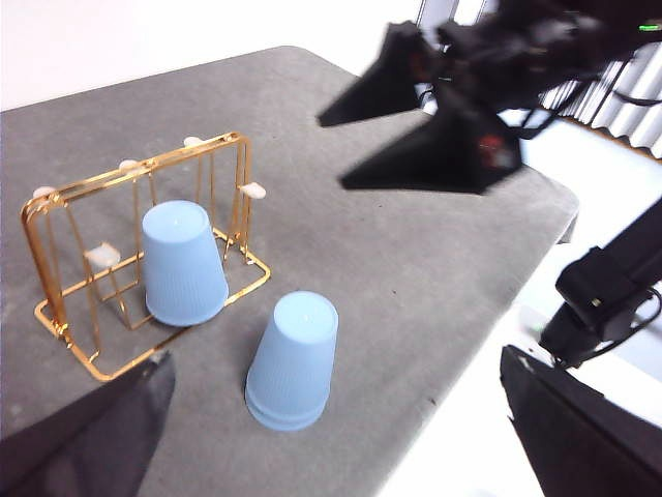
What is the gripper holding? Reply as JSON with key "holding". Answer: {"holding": null}
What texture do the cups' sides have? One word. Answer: Ribbed
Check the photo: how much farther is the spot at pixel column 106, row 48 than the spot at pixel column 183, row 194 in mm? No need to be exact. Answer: 151 mm
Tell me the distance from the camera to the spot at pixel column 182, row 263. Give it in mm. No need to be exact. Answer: 429 mm
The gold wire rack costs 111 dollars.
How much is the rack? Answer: The rack costs 111 dollars.
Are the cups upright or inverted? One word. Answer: Inverted
